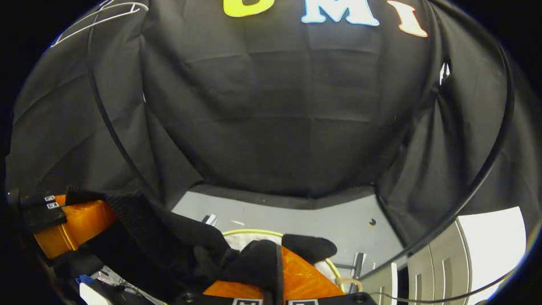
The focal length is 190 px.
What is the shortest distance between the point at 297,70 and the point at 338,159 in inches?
20.40

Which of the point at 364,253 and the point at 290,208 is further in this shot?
the point at 290,208

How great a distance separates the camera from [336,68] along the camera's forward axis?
64.8 centimetres

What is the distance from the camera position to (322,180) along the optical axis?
961 millimetres

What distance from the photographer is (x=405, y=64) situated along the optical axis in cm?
55.0

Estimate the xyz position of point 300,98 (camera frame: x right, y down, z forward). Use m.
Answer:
(0.121, -0.261, 0.740)

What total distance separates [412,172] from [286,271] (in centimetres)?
101.6

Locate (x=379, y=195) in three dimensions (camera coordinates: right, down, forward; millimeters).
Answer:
(666, 283, 950)

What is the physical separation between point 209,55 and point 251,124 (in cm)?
42.5

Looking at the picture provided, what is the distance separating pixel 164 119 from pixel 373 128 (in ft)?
3.45

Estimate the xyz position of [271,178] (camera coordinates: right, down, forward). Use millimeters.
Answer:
(0, 161, 994)

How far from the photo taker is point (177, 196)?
982 millimetres

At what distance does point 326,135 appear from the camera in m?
0.81

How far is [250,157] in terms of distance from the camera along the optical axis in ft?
3.06

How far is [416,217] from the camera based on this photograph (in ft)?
2.31

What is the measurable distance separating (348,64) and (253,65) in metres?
0.39

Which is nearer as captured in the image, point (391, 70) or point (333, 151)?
point (391, 70)

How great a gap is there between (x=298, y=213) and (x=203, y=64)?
3.149 ft

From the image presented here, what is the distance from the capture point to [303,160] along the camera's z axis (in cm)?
90.7

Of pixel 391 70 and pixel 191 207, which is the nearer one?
pixel 391 70

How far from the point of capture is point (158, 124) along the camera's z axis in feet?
2.71
